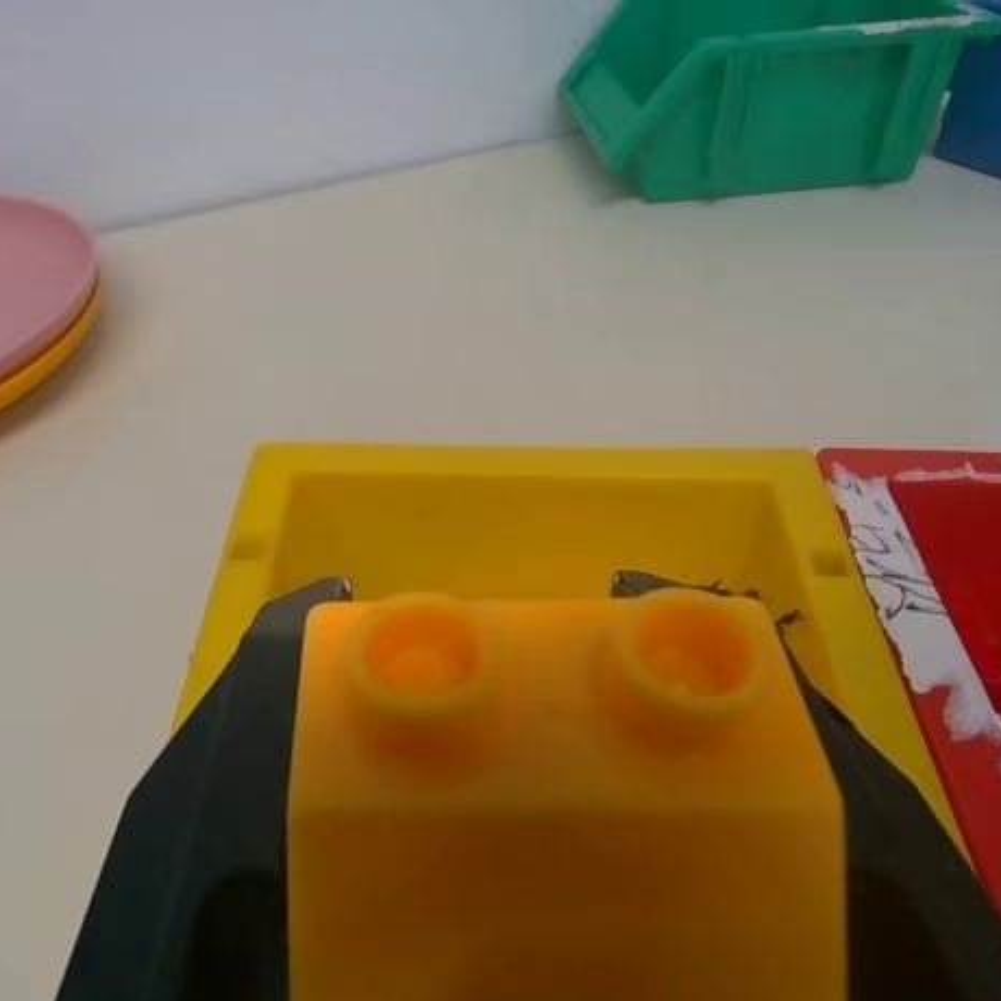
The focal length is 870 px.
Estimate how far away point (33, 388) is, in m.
0.388
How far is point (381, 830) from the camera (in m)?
0.058
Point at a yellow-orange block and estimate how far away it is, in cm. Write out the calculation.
Position in the image: (566, 814)
Edge pixels: (290, 817), (841, 817)
Apparent size = 841 - 290 = 551 px
True size ≈ 3.7 cm
Depth = focal length · true size / apparent size = 870 · 3.7 / 551 = 5.8 cm
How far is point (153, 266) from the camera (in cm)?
47.3
